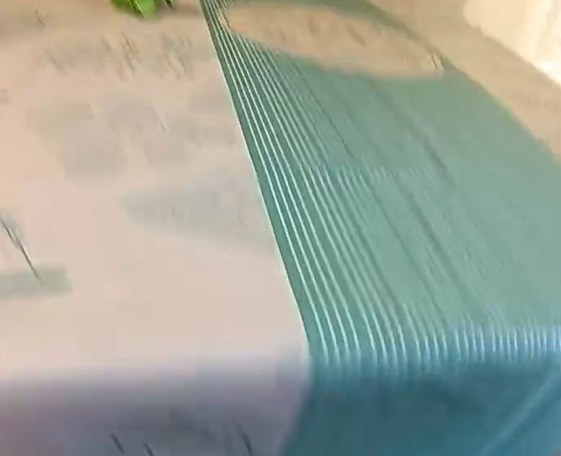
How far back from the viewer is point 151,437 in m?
0.148

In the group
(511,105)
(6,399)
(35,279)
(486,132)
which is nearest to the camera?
(6,399)

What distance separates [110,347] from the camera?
14.0 centimetres

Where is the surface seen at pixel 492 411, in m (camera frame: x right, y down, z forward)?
(0.090, 0.074, 0.191)

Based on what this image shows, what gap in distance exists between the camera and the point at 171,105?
26.9cm

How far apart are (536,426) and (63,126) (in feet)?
0.925

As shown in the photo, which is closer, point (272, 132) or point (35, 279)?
point (35, 279)

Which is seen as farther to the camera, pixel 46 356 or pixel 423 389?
pixel 423 389

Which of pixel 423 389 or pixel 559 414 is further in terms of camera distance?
pixel 559 414

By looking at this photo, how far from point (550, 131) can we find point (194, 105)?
29.0 centimetres

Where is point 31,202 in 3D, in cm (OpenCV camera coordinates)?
(-9.9, -1.4, 18.7)

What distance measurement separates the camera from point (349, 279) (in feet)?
0.592

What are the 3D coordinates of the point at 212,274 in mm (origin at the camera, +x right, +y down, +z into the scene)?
(-23, 15, 171)

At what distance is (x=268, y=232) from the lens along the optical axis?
195 mm

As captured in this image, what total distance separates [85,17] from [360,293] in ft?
1.200

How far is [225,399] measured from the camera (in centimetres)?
14.5

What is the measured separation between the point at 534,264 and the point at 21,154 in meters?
0.242

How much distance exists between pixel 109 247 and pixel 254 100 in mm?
150

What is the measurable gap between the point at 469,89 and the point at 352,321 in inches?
12.39

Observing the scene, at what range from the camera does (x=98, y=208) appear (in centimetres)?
18.9

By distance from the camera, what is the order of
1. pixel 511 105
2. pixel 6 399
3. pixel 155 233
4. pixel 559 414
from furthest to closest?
pixel 511 105, pixel 559 414, pixel 155 233, pixel 6 399

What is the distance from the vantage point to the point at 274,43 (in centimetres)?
39.0

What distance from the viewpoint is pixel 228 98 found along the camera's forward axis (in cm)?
28.7
